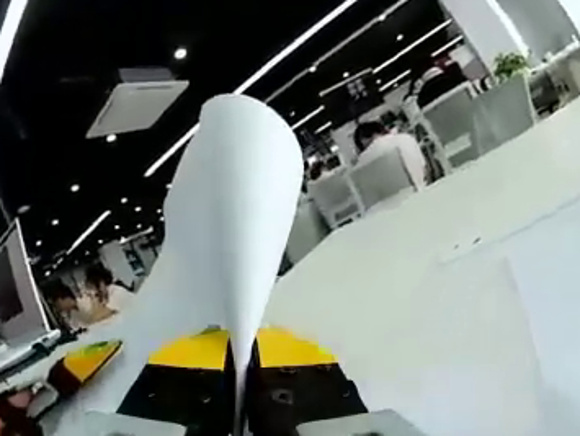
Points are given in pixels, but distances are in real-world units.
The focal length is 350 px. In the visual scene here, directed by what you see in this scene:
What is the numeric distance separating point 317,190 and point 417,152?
1.62m

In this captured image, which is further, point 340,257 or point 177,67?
point 177,67

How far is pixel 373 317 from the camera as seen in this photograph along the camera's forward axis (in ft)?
1.32

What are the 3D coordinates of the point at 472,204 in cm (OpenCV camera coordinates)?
(33.6, -1.4, 56.8)

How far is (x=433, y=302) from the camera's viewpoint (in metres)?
0.35

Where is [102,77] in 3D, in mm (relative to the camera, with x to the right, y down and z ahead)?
(-1892, -1409, 2906)

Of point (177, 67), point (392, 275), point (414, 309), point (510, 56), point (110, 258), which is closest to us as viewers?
point (414, 309)

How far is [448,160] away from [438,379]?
7.422ft

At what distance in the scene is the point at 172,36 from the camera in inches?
116.49

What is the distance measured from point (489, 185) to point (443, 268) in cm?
30.6

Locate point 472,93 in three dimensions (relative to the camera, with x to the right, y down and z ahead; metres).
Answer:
(1.245, -0.768, 1.949)

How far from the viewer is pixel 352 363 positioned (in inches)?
12.72

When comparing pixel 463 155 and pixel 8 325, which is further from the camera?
pixel 463 155

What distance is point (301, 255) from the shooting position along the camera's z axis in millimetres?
3794

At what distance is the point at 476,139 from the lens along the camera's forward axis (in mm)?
1214

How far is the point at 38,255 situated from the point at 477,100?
672.8 cm

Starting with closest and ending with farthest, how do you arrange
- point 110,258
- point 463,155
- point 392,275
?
point 392,275, point 463,155, point 110,258

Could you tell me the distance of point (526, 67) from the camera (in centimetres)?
254.9

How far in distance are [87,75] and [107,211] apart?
10.358 ft

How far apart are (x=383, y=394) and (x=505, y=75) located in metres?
3.63

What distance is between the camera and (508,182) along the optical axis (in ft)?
1.77

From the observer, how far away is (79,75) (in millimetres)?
2656

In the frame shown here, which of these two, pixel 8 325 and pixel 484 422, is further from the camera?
pixel 8 325
